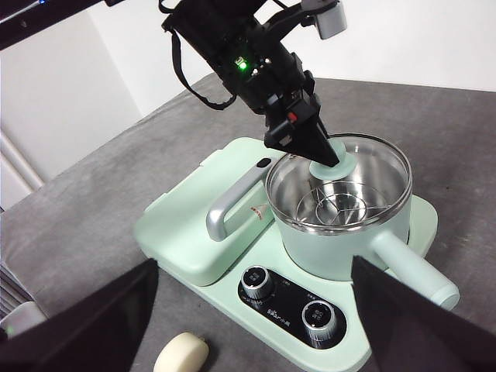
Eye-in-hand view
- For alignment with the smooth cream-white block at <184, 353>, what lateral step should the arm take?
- That's 7.7 centimeters left.
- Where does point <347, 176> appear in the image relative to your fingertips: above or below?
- In the image, point <347, 176> is above the fingertips.
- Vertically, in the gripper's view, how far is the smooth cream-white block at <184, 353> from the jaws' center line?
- Looks like 24.2 centimeters down.
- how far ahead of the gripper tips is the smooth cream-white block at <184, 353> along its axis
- It's 19.1 centimeters.
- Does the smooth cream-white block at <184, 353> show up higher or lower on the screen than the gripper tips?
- The smooth cream-white block at <184, 353> is lower in the picture.
